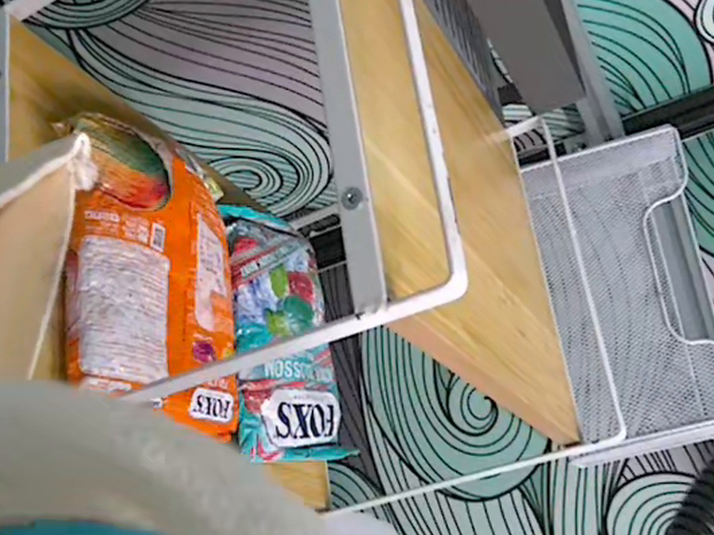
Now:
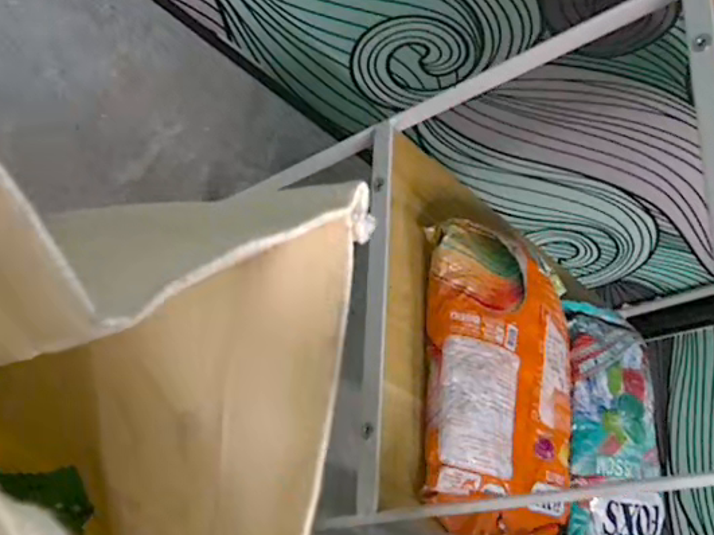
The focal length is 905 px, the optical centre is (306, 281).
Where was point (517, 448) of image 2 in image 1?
[172, 353]
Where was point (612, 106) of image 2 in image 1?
[273, 22]
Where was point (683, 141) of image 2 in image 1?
hidden
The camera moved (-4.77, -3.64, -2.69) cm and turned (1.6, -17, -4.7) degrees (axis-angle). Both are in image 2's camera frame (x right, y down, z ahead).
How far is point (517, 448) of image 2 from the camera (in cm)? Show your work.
Same point in image 1: (172, 353)
Lens distortion: small, but non-square pixels can throw off triangulation
Estimated depth ≈ 47.6 cm
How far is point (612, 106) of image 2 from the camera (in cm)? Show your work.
Same point in image 1: (273, 22)
Lens distortion: small, but non-square pixels can throw off triangulation
Estimated depth ≈ 75.0 cm
